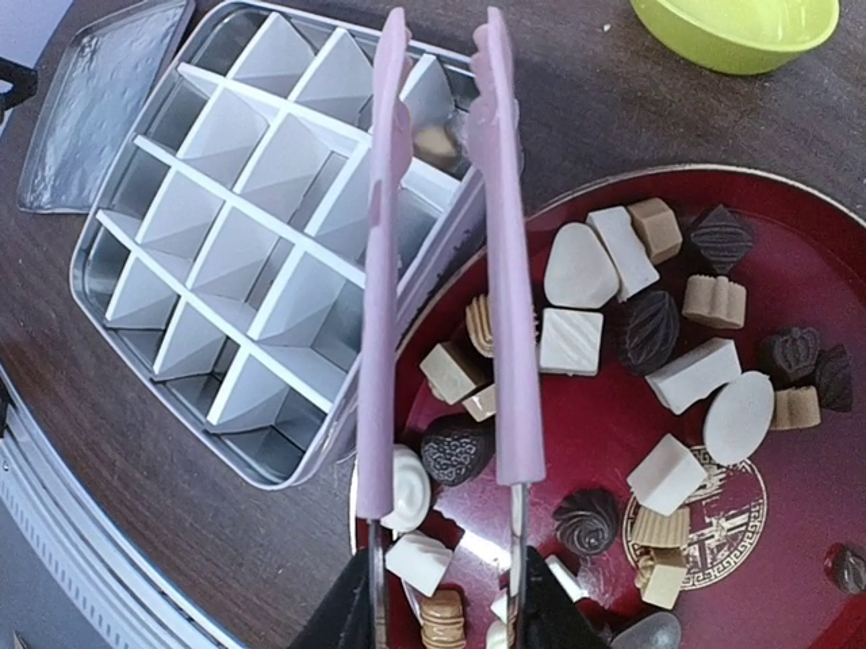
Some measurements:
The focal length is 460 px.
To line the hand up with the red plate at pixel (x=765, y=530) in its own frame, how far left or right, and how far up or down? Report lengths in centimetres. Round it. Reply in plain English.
The in-plane displacement from the gripper axis to the red plate at pixel (x=765, y=530) amounts to 15cm right and 7cm down.
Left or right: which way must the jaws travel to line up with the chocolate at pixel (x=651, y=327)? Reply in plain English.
The chocolate at pixel (x=651, y=327) is positioned to the gripper's right.
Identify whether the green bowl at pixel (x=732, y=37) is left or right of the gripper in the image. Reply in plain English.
The green bowl at pixel (x=732, y=37) lies to the gripper's right.
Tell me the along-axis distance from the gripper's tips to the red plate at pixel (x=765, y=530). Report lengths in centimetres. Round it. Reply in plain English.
The forward distance from the fingertips along the tool axis to the red plate at pixel (x=765, y=530) is 5cm.
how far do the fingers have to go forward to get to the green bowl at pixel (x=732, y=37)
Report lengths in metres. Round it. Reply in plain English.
In the pointing direction, the distance still to close between the jaws and the green bowl at pixel (x=732, y=37) is 0.10m.
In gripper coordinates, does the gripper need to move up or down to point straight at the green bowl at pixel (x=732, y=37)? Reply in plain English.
In gripper coordinates, the vertical direction toward the green bowl at pixel (x=732, y=37) is up.
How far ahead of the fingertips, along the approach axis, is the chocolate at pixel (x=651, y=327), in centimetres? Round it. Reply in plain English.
The approach-axis offset between the TCP and the chocolate at pixel (x=651, y=327) is 9cm.
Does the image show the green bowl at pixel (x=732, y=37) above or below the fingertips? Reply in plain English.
In the image, the green bowl at pixel (x=732, y=37) is above the fingertips.
